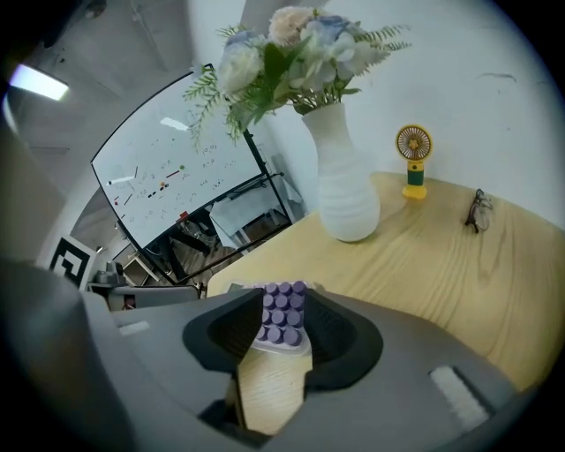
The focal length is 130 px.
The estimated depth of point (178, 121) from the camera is 22.0 inches.
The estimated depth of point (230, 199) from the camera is 35.6 inches.
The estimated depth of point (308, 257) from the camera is 8.8 inches.
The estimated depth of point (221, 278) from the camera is 10.9 inches.
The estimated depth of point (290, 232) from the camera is 12.1 inches.
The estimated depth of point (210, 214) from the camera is 33.2 inches.
